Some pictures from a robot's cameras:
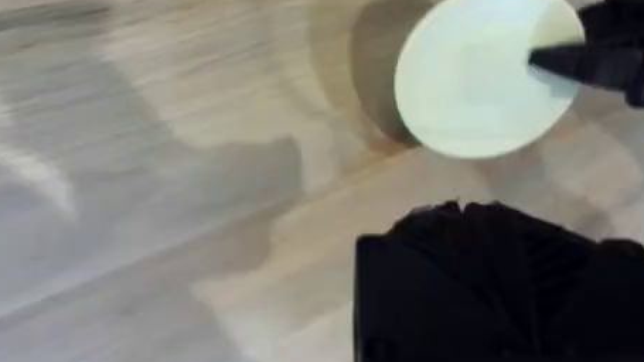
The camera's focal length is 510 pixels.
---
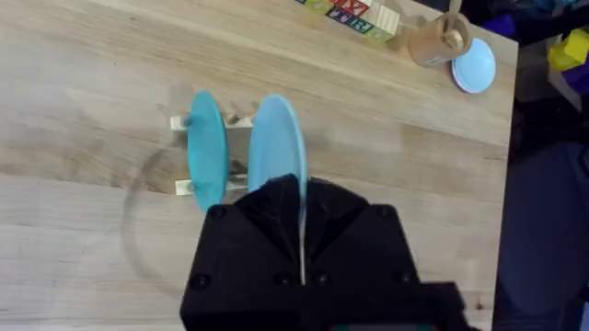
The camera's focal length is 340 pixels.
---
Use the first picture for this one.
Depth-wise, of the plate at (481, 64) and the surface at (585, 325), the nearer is the surface at (585, 325).
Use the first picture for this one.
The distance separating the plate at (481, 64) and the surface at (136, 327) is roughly 24.9 centimetres.
